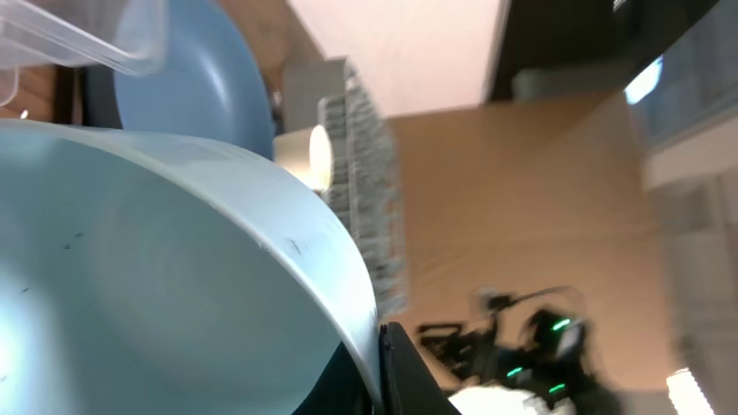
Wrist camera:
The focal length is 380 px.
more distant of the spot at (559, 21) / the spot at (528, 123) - The spot at (528, 123).
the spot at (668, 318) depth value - 1005 mm.
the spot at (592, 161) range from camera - 1059 mm.
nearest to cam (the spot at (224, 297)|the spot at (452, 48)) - The spot at (224, 297).
